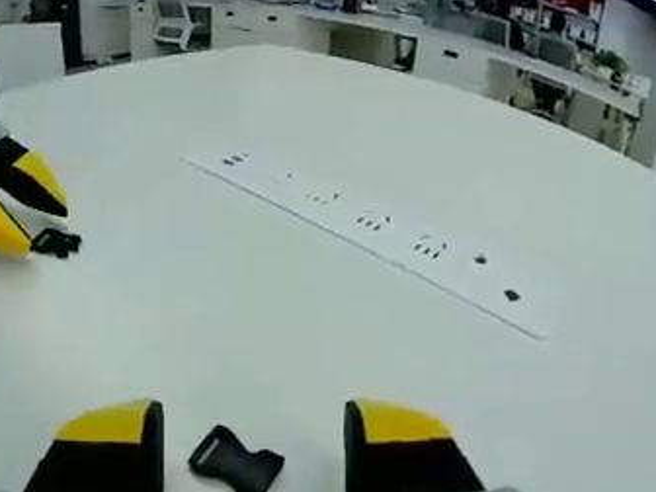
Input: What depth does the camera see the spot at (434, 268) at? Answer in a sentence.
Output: The distance between the camera and the spot at (434, 268) comes out to 240 millimetres.
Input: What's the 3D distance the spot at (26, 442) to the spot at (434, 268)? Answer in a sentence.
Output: The spot at (26, 442) and the spot at (434, 268) sit about 224 millimetres from each other.
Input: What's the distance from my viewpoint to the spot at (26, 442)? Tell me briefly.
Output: The scene depth at the spot at (26, 442) is 110 millimetres.
